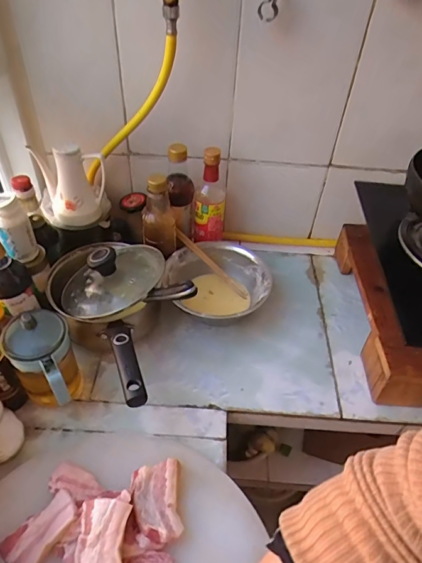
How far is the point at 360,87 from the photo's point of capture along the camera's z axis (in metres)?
0.868

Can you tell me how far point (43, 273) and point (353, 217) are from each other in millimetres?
691

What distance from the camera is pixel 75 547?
49.2 cm

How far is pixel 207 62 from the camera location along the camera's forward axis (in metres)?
0.797

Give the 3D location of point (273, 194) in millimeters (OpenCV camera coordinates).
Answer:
(144, -201, 960)

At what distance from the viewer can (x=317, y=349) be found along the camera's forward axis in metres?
0.781

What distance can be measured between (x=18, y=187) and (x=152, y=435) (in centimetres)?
45.5

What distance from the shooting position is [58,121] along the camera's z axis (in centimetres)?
81.4

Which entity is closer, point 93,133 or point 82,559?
point 82,559

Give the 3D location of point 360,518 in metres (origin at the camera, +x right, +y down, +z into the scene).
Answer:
(0.110, 0.174, 0.306)

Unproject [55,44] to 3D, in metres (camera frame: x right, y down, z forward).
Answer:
(-0.271, -0.413, 0.726)

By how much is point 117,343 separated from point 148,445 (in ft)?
0.514

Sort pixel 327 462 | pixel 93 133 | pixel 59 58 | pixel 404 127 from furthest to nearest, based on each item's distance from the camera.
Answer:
pixel 404 127
pixel 327 462
pixel 93 133
pixel 59 58

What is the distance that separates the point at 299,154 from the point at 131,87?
673mm

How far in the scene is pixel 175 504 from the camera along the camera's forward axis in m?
0.531

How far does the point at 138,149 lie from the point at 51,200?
20.5 centimetres

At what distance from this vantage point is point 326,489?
0.339 metres

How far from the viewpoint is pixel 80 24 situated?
706 mm

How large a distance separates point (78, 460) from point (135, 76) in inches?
25.55

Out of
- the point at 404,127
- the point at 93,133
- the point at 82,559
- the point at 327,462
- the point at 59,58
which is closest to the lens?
the point at 82,559

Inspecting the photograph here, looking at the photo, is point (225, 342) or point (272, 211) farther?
point (272, 211)

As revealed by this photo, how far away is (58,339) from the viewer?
0.607 metres

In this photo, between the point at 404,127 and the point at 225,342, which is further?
the point at 404,127
